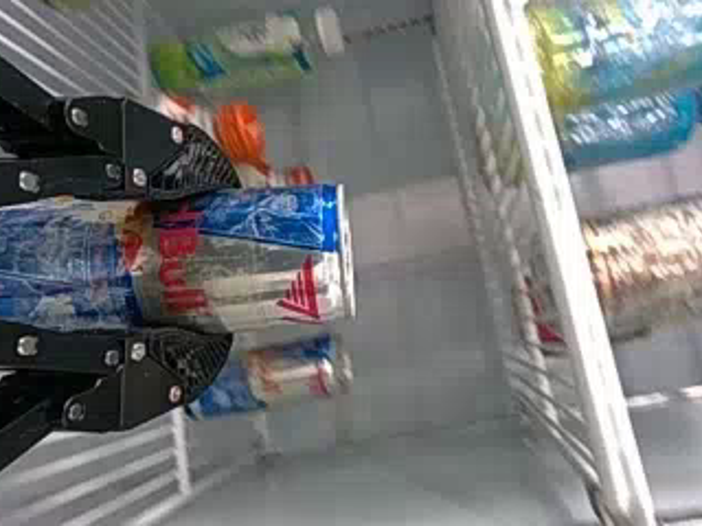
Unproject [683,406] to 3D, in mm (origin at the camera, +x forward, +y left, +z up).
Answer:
(400, -296, -128)

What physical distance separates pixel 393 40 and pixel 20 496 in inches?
22.31

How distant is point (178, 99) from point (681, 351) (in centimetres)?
52.5

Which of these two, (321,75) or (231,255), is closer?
(231,255)

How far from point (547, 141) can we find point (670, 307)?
0.361 ft

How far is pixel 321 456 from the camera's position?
0.485 meters

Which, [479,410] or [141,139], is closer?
[141,139]

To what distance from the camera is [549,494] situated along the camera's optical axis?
260mm

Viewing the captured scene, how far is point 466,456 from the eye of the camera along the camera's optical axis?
380 mm

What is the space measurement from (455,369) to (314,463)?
0.175 m

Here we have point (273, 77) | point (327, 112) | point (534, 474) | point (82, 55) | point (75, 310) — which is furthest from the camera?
point (327, 112)

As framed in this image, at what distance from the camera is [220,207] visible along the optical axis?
0.547 feet

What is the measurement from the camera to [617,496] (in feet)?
0.540

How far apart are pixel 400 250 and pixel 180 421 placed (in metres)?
0.282

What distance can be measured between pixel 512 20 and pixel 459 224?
34.0 cm

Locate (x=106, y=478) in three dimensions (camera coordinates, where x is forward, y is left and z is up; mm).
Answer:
(308, 152, -135)

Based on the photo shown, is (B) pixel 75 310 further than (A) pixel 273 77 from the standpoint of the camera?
No

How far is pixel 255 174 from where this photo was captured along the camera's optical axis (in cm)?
41.2

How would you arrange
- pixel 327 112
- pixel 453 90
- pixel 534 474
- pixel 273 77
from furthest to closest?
pixel 327 112 → pixel 453 90 → pixel 273 77 → pixel 534 474

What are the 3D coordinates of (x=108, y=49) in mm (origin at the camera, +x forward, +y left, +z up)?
(421, 207, 184)

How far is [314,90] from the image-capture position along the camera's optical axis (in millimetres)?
616

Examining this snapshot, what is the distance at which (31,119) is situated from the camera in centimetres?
11.8

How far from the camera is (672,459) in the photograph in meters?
0.269
